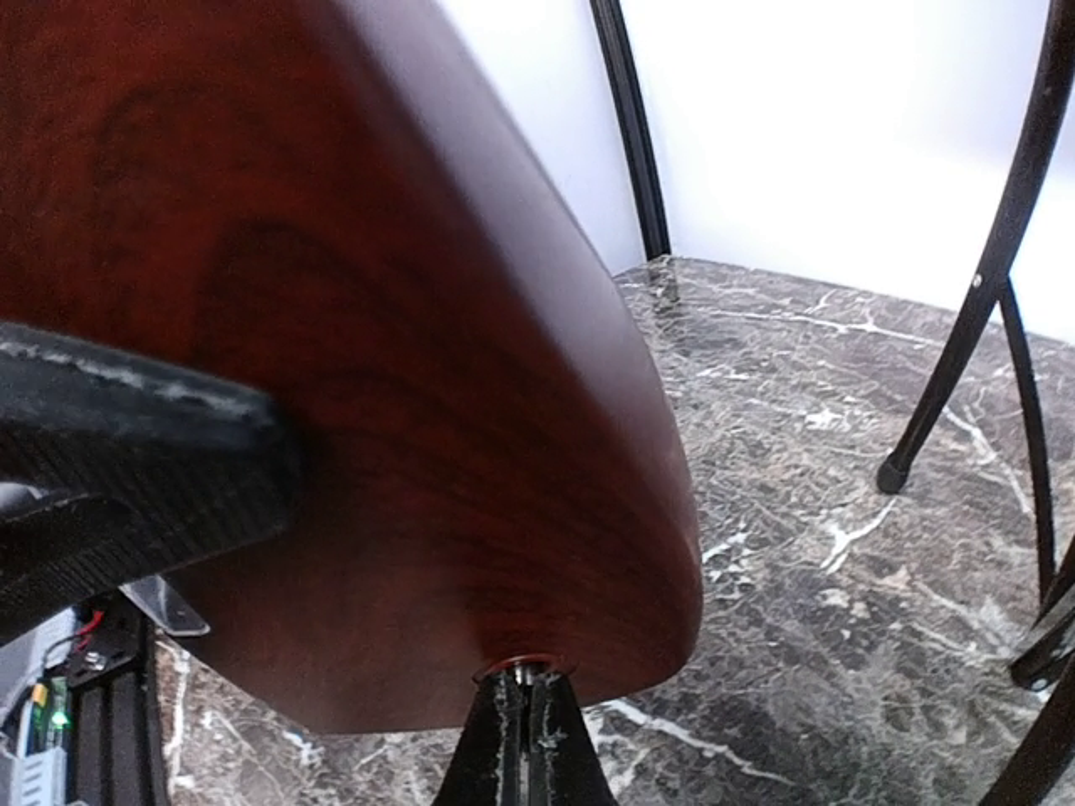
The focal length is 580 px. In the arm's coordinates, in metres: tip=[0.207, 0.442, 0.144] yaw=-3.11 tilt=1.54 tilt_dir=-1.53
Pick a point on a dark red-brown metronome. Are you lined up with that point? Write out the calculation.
Dark red-brown metronome: pixel (338, 336)
Spot straight below the gripper: (523, 697)
Gap right in the picture ≈ 0.002 m
Gap up in the picture ≈ -0.014 m, after correcting for the viewing angle (in raw pixels, the point is above the landing spot)
Picture right, in the arm's axes = (cos(yaw), sin(yaw)) = (cos(-3.11), sin(-3.11)) = (-1.000, -0.032)
Picture up, in the arm's axes = (-sin(yaw), cos(yaw)) = (0.032, -1.000)
Move = gap right · picture right + gap up · picture up = 0.002 · (-1.000, -0.032) + (-0.014) · (0.032, -1.000) = (-0.002, 0.014) m
Target = tip + move = (0.207, 0.442) + (-0.002, 0.014) = (0.205, 0.456) m
Length of the move = √((-0.002)² + 0.014²) = 0.014 m
Lined up (within 0.02 m)? 0.014 < 0.02, so yes
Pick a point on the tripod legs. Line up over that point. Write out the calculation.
Tripod legs: pixel (991, 286)
Spot straight below the gripper: (523, 697)
Gap right in the picture ≈ 0.183 m
Gap up in the picture ≈ 0.106 m
Picture right, in the arm's axes = (cos(yaw), sin(yaw)) = (cos(-3.11), sin(-3.11)) = (-1.000, -0.032)
Picture up, in the arm's axes = (-sin(yaw), cos(yaw)) = (0.032, -1.000)
Move = gap right · picture right + gap up · picture up = 0.183 · (-1.000, -0.032) + 0.106 · (0.032, -1.000) = (-0.180, -0.112) m
Target = tip + move = (0.207, 0.442) + (-0.180, -0.112) = (0.027, 0.330) m
Length of the move = √((-0.180)² + (-0.112)²) = 0.212 m
Already lined up (within 0.02 m)? 0.212 ≥ 0.02, so no
